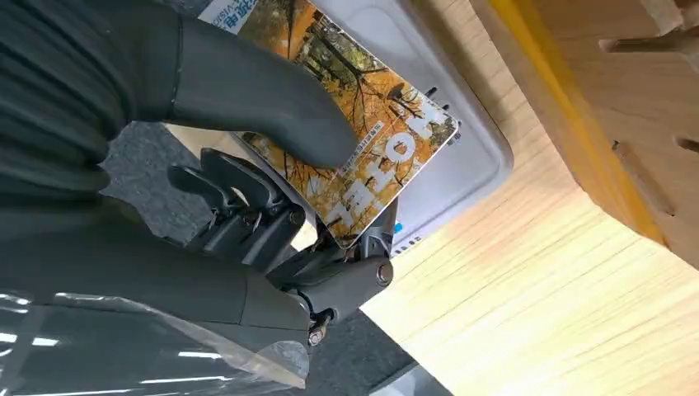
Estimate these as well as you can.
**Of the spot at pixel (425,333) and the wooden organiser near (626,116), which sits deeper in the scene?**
the spot at pixel (425,333)

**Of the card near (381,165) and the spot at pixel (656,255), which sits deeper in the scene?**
the spot at pixel (656,255)

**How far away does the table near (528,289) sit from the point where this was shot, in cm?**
Looks like 18.3 cm.

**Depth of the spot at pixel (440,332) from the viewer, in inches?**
7.8 in or so.

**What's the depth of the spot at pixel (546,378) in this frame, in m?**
Depth: 0.205 m.

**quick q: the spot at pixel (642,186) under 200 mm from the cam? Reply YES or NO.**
YES

